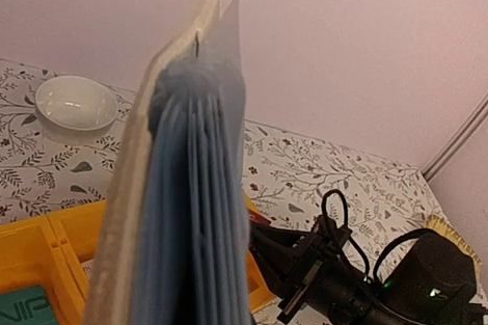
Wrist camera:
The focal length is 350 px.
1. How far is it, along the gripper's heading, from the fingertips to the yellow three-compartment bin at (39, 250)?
about 17.1 cm
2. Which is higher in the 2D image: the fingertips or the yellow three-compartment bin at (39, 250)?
the yellow three-compartment bin at (39, 250)
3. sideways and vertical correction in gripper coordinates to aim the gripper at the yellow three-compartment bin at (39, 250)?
left: 16.0 cm, then down: 16.7 cm
